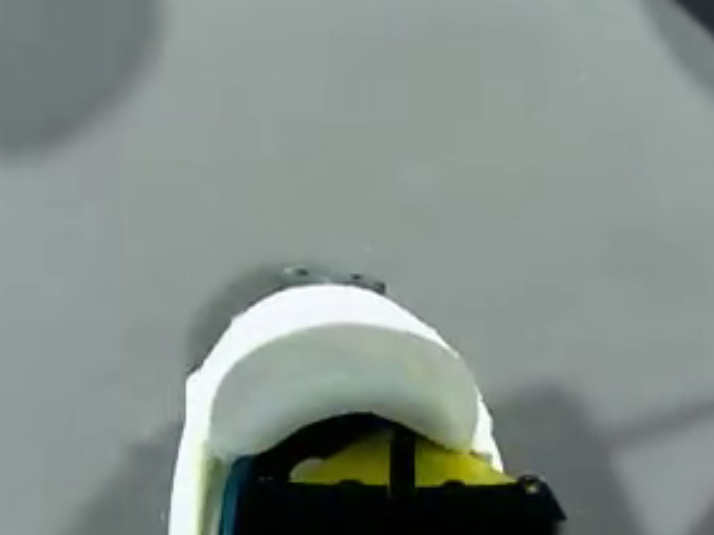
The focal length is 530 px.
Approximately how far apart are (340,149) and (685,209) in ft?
0.555

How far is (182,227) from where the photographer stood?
0.210 m

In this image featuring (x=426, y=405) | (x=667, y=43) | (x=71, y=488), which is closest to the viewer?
(x=426, y=405)

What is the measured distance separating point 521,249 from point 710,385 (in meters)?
0.113

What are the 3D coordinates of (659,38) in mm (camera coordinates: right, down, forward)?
(175, -135, 255)

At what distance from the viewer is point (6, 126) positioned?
218 millimetres

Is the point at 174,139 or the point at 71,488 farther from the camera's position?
the point at 174,139

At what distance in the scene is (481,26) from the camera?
0.808 ft

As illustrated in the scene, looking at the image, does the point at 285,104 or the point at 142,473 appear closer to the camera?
the point at 142,473

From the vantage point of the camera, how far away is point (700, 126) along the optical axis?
240 mm

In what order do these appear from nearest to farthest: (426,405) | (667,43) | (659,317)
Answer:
(426,405)
(659,317)
(667,43)

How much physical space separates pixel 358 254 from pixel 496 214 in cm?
6.1

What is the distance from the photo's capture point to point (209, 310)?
0.201 m

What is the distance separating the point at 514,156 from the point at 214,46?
151 millimetres

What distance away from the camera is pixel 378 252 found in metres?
0.211

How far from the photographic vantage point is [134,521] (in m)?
0.177

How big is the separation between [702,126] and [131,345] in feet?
0.985

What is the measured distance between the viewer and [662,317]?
0.209 meters

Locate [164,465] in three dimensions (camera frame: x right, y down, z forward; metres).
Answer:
(-0.075, 0.075, 0.184)

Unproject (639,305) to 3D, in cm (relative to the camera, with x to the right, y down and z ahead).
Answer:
(12.3, 1.8, 21.0)

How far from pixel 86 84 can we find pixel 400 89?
0.505 ft

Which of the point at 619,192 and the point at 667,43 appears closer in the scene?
the point at 619,192

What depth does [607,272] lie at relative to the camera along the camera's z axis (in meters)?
0.214
